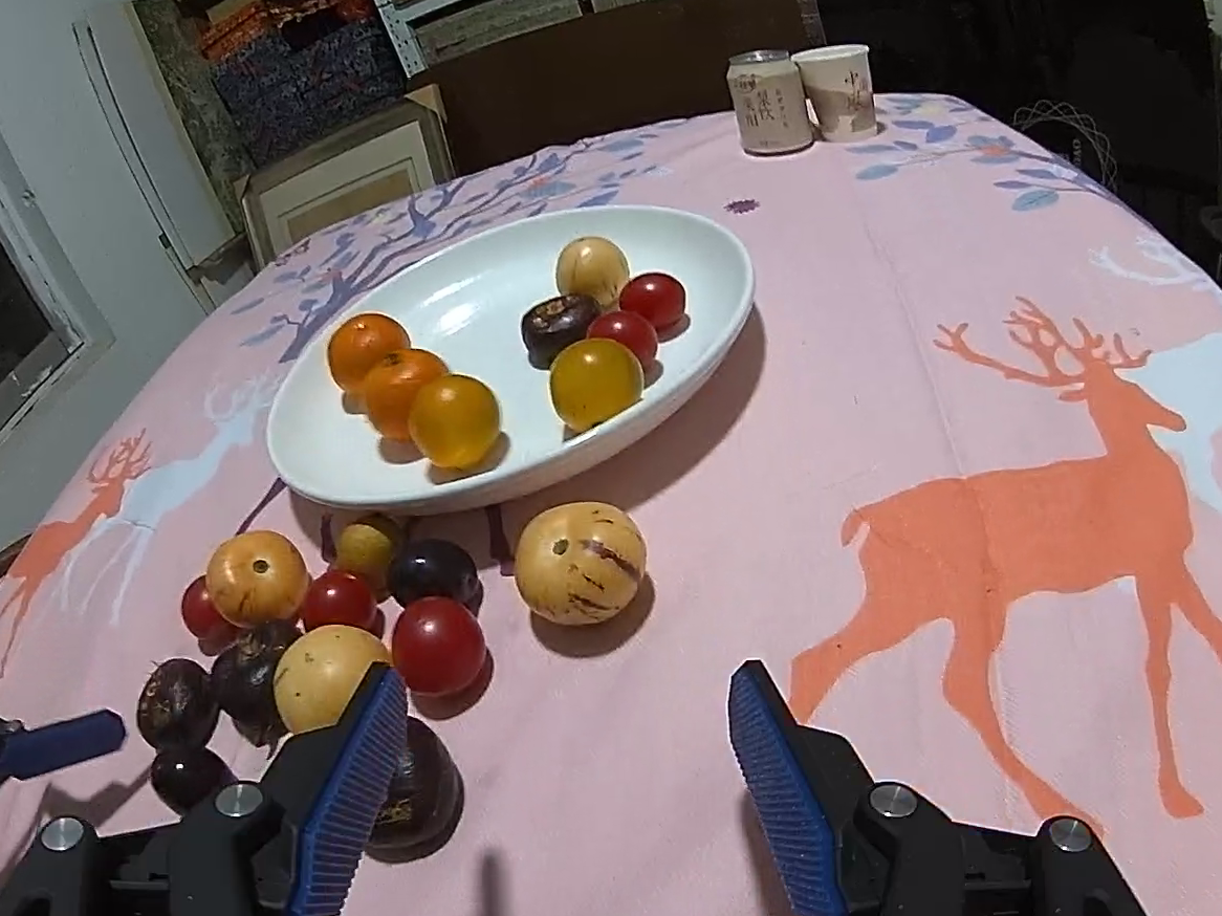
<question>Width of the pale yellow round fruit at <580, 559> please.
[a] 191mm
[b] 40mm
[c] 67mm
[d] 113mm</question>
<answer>[b]</answer>
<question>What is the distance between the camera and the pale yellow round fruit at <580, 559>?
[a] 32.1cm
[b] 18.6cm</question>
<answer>[b]</answer>
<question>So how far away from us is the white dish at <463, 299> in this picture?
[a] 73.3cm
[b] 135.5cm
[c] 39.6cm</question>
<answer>[c]</answer>
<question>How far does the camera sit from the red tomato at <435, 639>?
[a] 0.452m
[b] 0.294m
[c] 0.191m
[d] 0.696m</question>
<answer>[c]</answer>
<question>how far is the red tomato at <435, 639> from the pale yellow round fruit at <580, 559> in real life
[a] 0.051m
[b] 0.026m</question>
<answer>[a]</answer>
